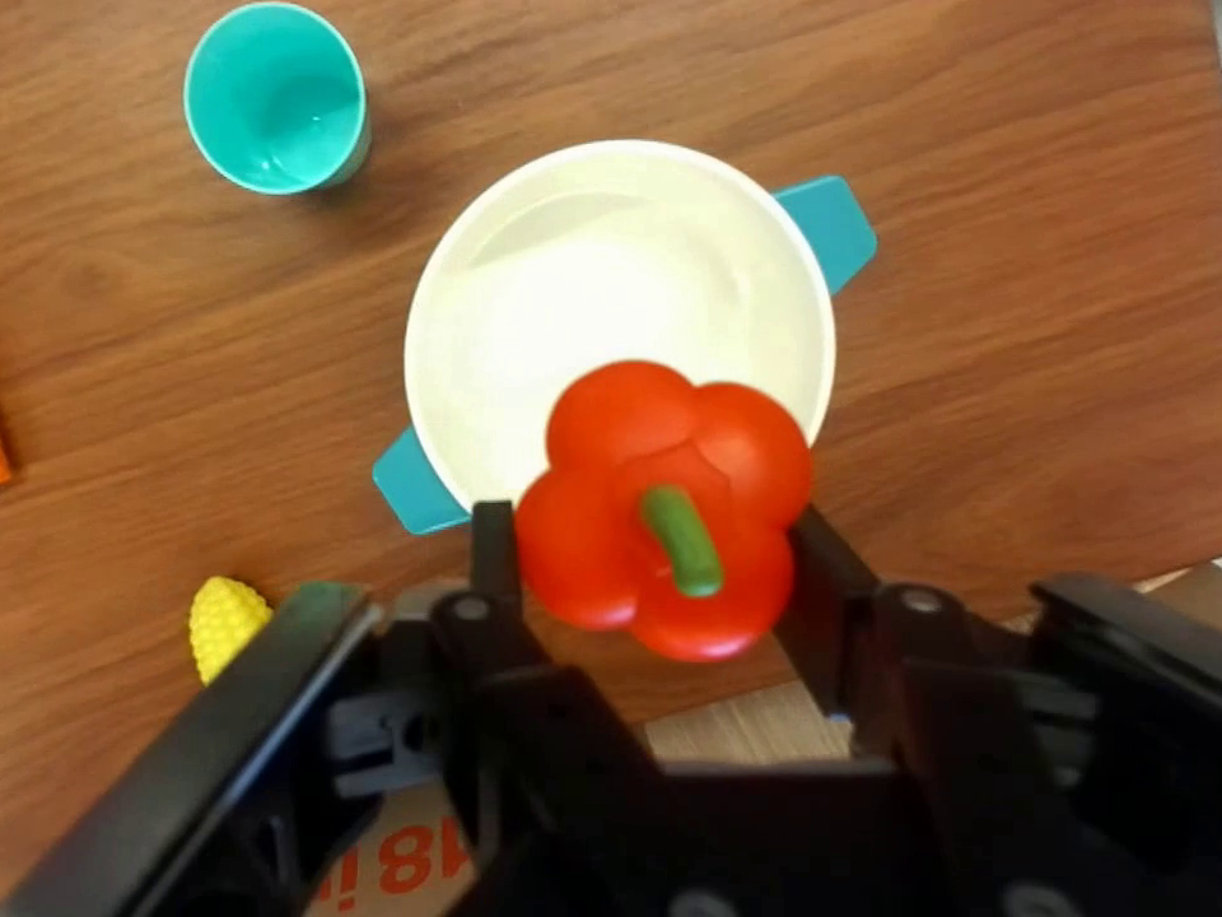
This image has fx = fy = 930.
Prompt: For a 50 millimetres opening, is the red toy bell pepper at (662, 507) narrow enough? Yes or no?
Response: Yes.

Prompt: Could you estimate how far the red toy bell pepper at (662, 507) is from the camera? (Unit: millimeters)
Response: Approx. 137 millimetres.

